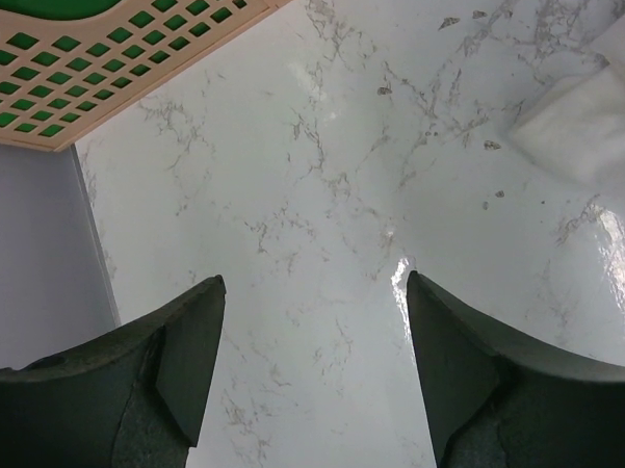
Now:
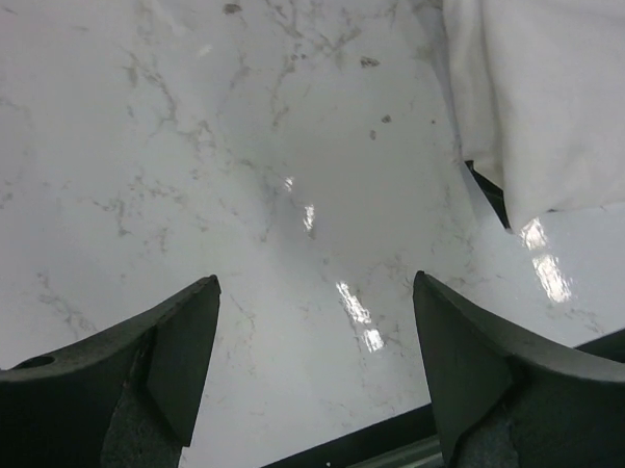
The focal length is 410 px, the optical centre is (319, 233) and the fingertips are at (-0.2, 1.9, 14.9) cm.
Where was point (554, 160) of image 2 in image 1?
out of view
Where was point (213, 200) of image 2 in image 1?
[338, 237]
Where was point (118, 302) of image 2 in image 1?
[243, 305]
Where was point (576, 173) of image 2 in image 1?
out of view
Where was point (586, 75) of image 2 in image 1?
out of view
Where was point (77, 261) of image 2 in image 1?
[220, 266]
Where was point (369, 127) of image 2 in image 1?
[483, 198]
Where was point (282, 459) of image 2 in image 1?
out of view
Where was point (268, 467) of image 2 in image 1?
out of view
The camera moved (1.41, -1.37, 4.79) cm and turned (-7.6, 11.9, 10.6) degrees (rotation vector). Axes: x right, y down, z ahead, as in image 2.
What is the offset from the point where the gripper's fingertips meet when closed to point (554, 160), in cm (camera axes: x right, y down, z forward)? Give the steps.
Match in image 1: out of view, so can't triangulate
Depth: about 21.0 cm
Right of the camera: about 12.2 cm
Down from the camera: about -3.8 cm
From the fingertips = (right, down, depth) - fingertips = (12.2, -3.8, 21.0) - (-0.2, 1.9, 14.9) = (12.4, -5.7, 6.1) cm
Between the fingers? no
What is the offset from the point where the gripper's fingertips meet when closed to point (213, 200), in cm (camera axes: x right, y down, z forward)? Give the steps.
Match in image 1: (338, 237)
Lens distortion: small
With the camera's turn undone = (338, 237) rotated by (7.6, -11.9, -10.6) degrees = (248, 187)
Disparity in x = 248 - 213 = 35 px
Pixels from centre = 248 - 319 = -71 px
Depth = (focal length * move right - pixels from centre * move ahead) / disparity = (410 * 1.41 - (-71) * 4.79) / 35 = (578.1 - (-340.09)) / 35 = 918.19 / 35 = 26.2 cm
Right of the camera = (x - centre x) * depth / focal length = (213 - 319) * 26.2 / 410 = -6.8 cm
Down from the camera = (y - centre y) * depth / focal length = (200 - 233) * 26.2 / 410 = -2.1 cm
From the fingertips = (right, down, depth) - fingertips = (-6.8, -2.1, 26.2) - (-0.2, 1.9, 14.9) = (-6.6, -4.0, 11.3) cm
Between the fingers? no
